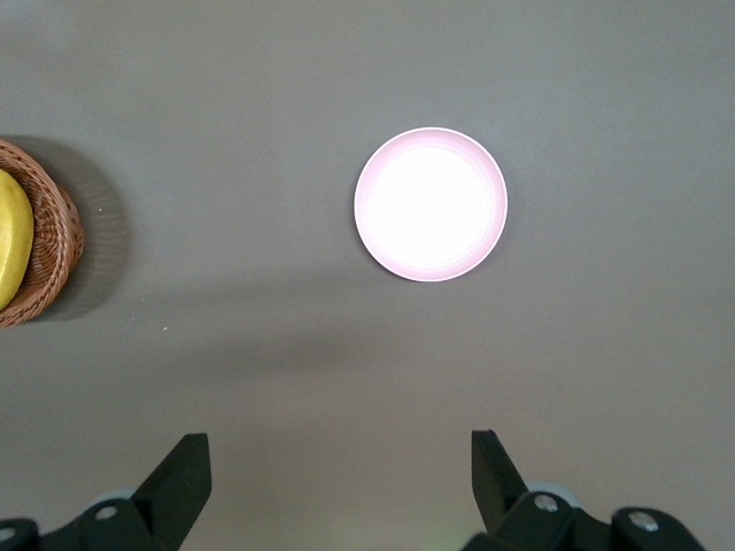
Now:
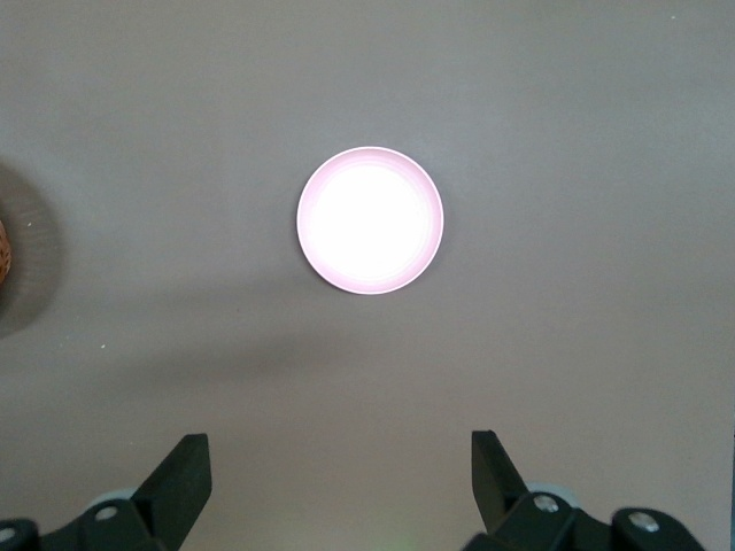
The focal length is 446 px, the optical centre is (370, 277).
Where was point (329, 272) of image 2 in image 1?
[385, 258]
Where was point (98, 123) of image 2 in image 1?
[162, 110]
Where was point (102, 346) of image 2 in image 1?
[165, 328]
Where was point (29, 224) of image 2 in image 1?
[99, 209]
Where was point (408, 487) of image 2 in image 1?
[463, 483]
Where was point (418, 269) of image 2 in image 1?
[479, 256]
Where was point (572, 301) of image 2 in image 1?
[648, 293]
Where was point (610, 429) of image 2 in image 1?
[689, 435]
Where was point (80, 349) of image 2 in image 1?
[145, 330]
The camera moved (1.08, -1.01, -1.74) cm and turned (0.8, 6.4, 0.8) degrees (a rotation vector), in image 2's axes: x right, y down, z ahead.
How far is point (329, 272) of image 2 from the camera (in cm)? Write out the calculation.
Match in image 1: (385, 258)
Lens distortion: small
Corrected for the turn = (385, 258) rotated by (-0.8, -6.4, -0.8) degrees = (335, 264)
Parallax in y = 264 - 272 = -8 px, too small to triangulate
Depth: about 60.4 cm
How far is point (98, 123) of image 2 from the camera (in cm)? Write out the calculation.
Match in image 1: (162, 110)
Lens distortion: small
Corrected for the turn = (162, 110) rotated by (-0.8, -6.4, -0.8) degrees = (97, 110)
Parallax in y = 110 - 123 = -13 px
Pixels from centre = 110 - 277 = -167 px
Depth = (focal length * move down - pixels from centre * move ahead) / parallax = (446 * (-1.01) - (-167) * (-1.74)) / (-13) = (-450.46 - 290.58) / (-13) = -741.04 / (-13) = 57.0 cm
